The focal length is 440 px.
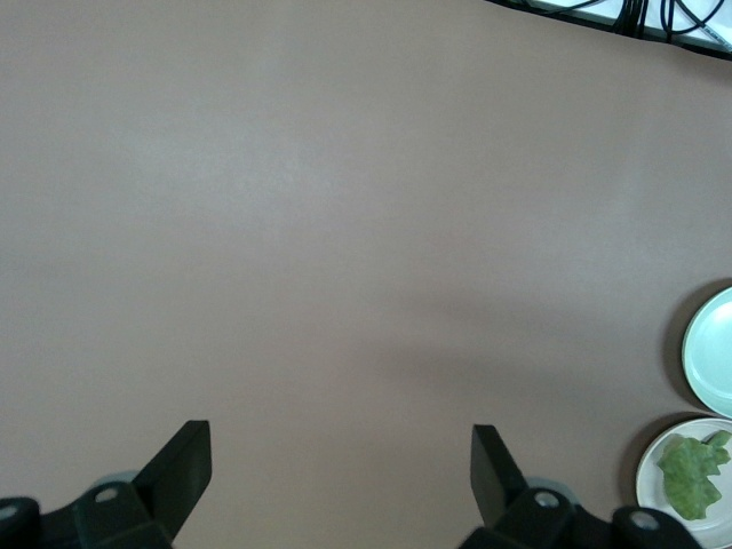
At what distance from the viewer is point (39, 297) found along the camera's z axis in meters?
0.62

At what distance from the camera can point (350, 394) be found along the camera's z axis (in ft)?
2.09

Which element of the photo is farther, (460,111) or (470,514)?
(470,514)

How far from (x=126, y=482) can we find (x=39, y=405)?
0.69 metres

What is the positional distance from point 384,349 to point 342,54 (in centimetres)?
40.6

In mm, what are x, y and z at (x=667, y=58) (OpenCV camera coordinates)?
(399, -296, 589)

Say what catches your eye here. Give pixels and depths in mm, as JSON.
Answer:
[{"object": "lettuce", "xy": [694, 476], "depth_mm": 615}]

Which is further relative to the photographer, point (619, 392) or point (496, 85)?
point (619, 392)

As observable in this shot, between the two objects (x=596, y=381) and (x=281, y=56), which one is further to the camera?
(x=596, y=381)

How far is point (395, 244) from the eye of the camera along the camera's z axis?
61.5 centimetres

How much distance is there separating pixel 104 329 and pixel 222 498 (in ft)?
0.98

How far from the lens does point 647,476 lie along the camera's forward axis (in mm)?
632

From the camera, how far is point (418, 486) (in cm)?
65.0

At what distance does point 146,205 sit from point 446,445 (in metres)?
0.55

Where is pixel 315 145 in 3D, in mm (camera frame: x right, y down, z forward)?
(-74, -182, 602)

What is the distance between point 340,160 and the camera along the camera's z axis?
604 millimetres

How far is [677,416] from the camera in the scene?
63.8 centimetres

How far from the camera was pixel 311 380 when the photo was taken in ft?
2.08
